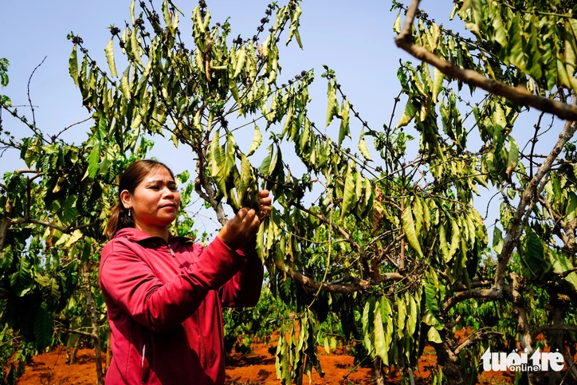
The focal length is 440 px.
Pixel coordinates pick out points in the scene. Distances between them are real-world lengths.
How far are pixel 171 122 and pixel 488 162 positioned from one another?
2.58 metres

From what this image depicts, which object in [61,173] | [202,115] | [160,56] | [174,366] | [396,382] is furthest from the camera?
[396,382]

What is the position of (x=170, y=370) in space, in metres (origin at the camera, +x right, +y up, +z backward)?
(-0.33, -0.49, -1.21)

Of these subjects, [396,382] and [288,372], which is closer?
[288,372]

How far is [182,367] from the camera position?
1.23m

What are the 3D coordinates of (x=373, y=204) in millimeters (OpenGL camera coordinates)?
(464, -65, -2378)

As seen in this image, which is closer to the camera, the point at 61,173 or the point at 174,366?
the point at 174,366

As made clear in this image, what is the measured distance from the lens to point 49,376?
8471mm

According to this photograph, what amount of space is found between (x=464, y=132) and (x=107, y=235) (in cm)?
244

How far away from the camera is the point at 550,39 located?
105 cm

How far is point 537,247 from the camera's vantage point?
2.34m

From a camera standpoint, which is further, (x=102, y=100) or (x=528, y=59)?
(x=102, y=100)

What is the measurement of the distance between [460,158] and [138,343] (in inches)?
98.1

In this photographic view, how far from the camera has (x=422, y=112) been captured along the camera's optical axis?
1884 millimetres

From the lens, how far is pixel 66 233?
3393 millimetres

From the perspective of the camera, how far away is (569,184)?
143 inches

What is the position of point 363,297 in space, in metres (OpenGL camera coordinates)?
(0.58, -0.82, -3.40)

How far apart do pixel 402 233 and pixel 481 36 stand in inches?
49.0

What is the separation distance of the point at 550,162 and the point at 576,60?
1512mm

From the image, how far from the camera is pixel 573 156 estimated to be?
12.6ft

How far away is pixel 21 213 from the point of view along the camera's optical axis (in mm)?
3244

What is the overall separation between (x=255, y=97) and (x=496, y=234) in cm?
206

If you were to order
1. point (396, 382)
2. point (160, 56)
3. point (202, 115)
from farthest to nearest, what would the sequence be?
point (396, 382), point (202, 115), point (160, 56)
